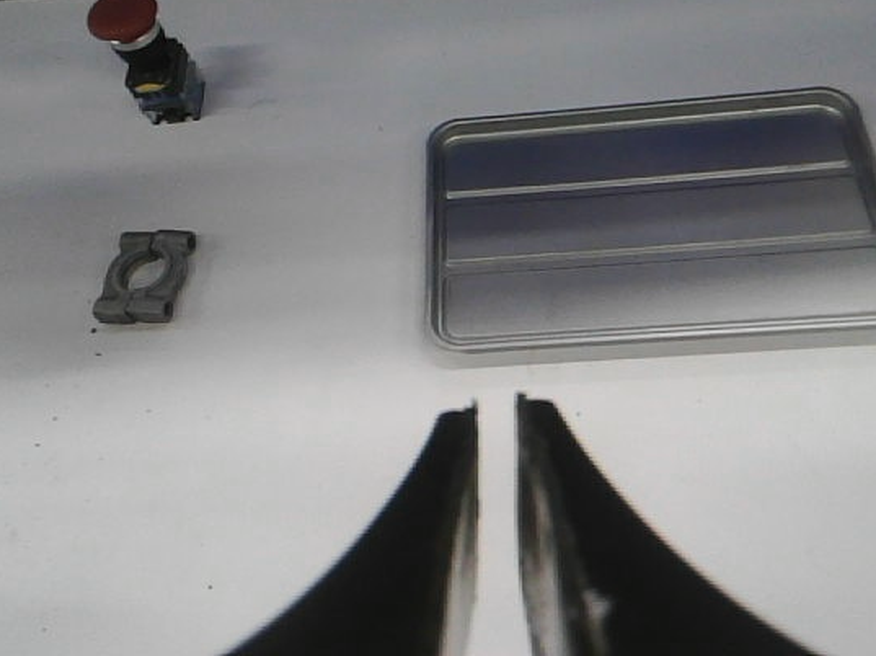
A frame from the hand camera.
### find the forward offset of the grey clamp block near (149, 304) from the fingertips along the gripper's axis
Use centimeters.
28 cm.

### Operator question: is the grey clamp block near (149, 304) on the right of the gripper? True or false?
False.

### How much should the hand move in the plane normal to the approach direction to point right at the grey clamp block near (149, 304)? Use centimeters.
Left: 18 cm, down: 10 cm.

